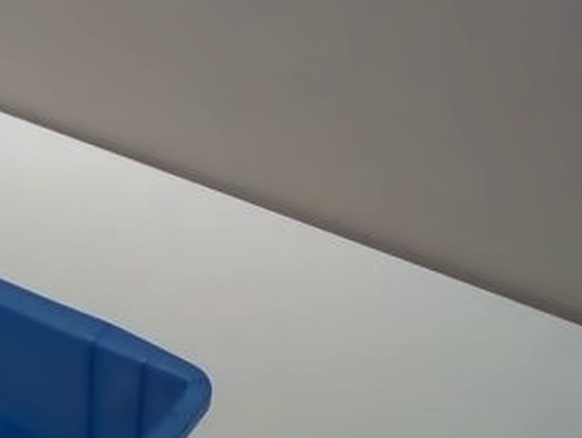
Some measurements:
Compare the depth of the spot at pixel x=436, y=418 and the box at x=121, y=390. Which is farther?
The spot at pixel x=436, y=418

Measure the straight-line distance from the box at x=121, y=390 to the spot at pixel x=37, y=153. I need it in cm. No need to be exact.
Approximately 31 centimetres

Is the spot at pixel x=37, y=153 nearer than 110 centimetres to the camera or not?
Yep

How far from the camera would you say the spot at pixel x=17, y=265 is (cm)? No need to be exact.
Approximately 46 centimetres

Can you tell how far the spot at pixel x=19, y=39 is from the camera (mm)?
Approximately 599 millimetres

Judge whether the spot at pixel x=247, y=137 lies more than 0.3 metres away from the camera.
Yep

